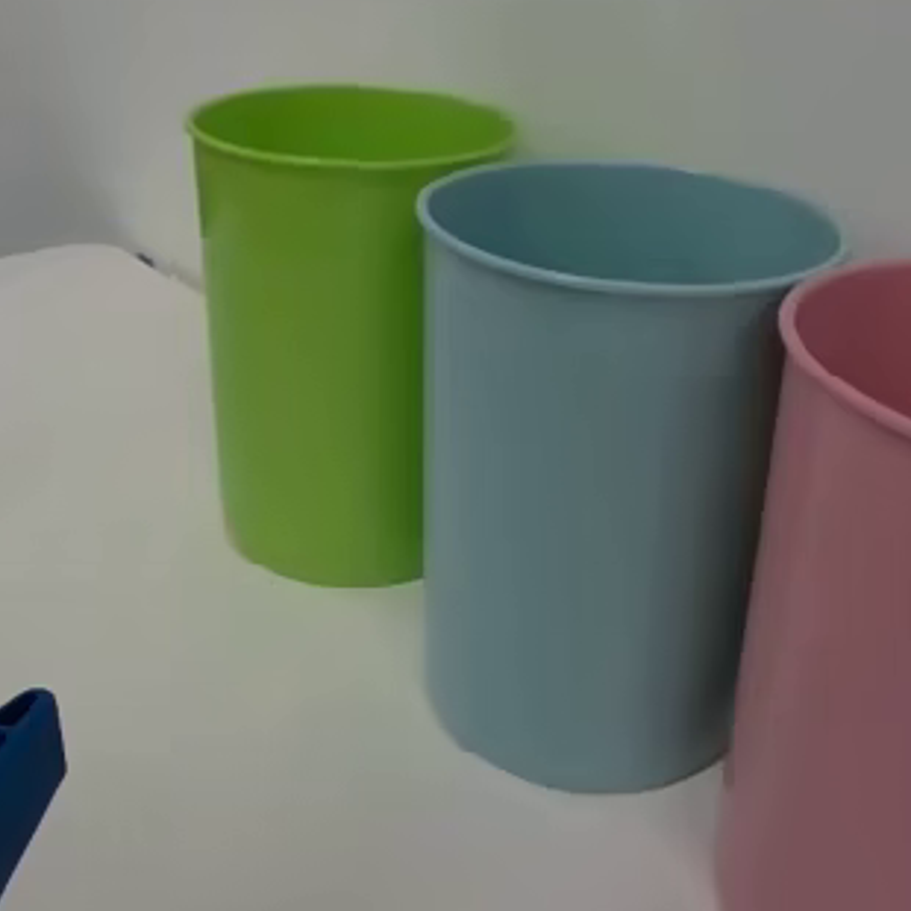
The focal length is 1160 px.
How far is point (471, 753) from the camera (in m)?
0.486
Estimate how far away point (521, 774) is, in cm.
47.6
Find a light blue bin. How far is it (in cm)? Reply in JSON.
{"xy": [600, 398], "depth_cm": 39.0}
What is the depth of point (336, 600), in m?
0.578
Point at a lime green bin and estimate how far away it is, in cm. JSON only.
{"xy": [310, 242], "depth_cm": 51.0}
